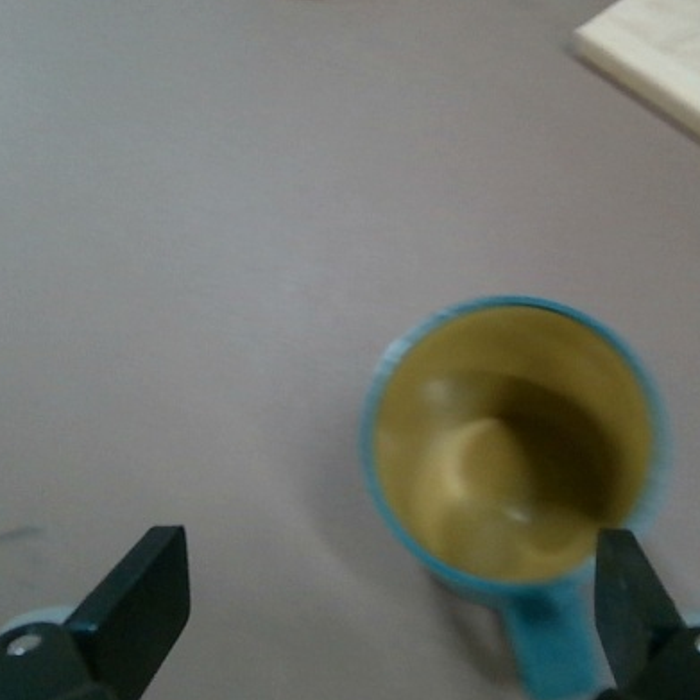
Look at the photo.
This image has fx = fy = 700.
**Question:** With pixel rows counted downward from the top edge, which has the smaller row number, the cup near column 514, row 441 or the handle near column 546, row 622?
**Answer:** the cup

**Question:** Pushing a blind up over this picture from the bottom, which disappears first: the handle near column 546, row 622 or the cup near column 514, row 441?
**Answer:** the handle

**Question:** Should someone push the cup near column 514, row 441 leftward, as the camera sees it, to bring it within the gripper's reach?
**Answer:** yes

